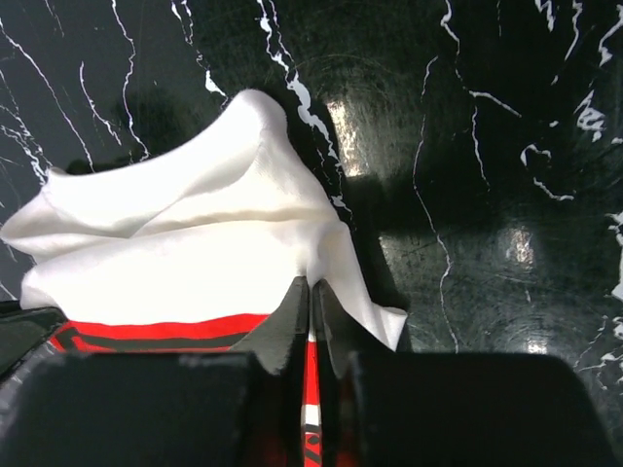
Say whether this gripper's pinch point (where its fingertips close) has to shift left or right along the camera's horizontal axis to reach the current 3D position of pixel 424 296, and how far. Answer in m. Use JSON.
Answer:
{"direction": "right", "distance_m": 0.049}

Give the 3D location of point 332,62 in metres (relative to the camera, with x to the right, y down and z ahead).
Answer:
(0.006, -0.062, 0.134)

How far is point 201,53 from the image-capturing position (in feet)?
0.501

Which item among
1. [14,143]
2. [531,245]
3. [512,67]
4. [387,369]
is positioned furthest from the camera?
[14,143]

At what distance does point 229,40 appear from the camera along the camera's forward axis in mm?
145

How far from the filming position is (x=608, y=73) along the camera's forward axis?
0.343 ft

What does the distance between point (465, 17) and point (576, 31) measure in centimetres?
3.0

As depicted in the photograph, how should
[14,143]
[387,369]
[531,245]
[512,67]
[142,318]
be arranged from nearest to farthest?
[387,369]
[512,67]
[531,245]
[142,318]
[14,143]

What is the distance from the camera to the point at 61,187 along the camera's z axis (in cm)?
21.4

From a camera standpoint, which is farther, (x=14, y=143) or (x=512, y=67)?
(x=14, y=143)

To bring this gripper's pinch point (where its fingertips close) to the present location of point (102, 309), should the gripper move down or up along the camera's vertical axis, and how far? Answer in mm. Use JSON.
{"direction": "down", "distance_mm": 21}

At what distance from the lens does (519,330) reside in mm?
153

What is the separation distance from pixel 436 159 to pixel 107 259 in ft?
0.551

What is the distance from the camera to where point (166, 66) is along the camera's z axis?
0.532 feet

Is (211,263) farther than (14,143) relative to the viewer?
No

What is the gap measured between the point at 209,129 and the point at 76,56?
8.2 centimetres

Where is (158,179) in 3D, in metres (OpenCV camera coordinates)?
(-0.076, -0.028, 0.184)

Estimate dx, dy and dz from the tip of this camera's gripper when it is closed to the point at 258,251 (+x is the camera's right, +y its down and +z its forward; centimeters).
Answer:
(-2.2, -1.4, 0.9)

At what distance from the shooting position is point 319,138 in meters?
0.149

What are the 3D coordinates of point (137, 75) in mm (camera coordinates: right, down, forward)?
(-80, -73, 171)

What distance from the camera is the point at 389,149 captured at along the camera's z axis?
0.140 m

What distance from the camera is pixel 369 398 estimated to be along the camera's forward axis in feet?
0.105

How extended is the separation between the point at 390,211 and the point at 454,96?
0.048 m

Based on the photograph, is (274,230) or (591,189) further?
(274,230)

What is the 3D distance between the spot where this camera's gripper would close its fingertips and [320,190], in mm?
38

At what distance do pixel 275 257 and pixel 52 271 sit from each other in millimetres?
151

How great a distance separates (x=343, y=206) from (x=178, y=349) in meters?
0.118
